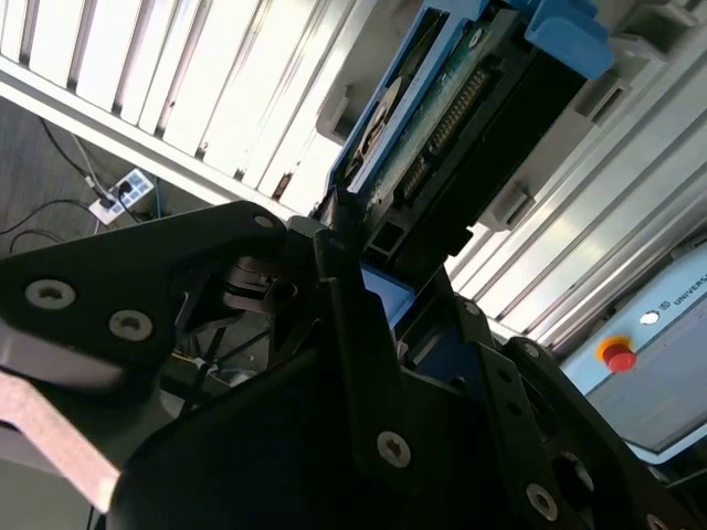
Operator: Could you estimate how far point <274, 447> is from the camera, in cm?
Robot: 6 cm.
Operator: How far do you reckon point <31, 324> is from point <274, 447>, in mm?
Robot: 38 mm.
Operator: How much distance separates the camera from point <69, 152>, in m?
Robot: 1.29 m.
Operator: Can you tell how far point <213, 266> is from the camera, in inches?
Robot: 4 in.
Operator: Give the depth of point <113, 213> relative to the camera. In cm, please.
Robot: 136 cm.
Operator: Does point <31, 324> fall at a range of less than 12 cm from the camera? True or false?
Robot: True.
